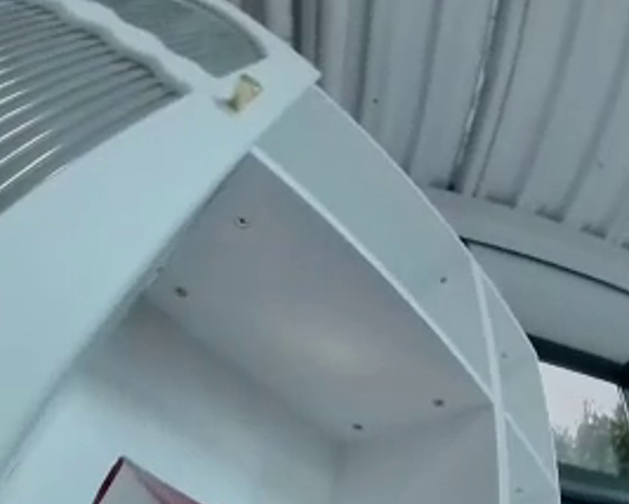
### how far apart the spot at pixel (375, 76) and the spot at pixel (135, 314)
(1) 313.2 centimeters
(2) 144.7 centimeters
(2)

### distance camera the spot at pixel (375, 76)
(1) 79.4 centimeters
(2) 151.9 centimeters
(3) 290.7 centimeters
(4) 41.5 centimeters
(2)

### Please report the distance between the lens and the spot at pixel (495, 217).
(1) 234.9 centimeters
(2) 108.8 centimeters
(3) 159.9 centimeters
(3)

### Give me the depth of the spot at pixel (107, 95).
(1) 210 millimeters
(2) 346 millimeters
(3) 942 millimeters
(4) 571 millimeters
(1)

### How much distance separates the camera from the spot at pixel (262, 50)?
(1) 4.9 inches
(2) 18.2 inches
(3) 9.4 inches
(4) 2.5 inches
(2)

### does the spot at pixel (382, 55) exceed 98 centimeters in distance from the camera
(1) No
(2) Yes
(2)

